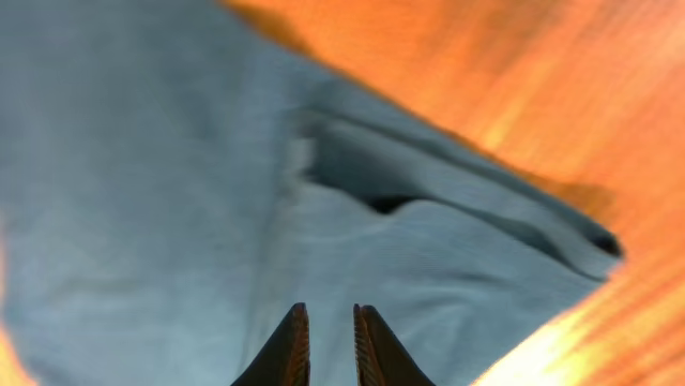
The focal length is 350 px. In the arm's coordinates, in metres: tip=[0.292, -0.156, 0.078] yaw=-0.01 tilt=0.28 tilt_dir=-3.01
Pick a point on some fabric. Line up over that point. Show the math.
Fabric: at (227, 191)
Going straight down, the gripper lands at: (391, 183)
Offset right in the image ≈ -0.098 m
Offset up in the image ≈ -0.020 m
Image right, in the arm's axes = (cos(yaw), sin(yaw)) = (cos(-0.01), sin(-0.01)) = (1.000, -0.010)
Image up, in the arm's axes = (-sin(yaw), cos(yaw)) = (0.010, 1.000)
Move = offset right · image right + offset up · image up = -0.098 · (1.000, -0.010) + (-0.020) · (0.010, 1.000) = (-0.098, -0.019) m
Target = tip + move = (0.292, -0.156) + (-0.098, -0.019) = (0.194, -0.175) m
Length of the move = √((-0.098)² + (-0.019)²) = 0.100 m
Lined up before the move (within 0.02 m)? 0.100 ≥ 0.02, so no
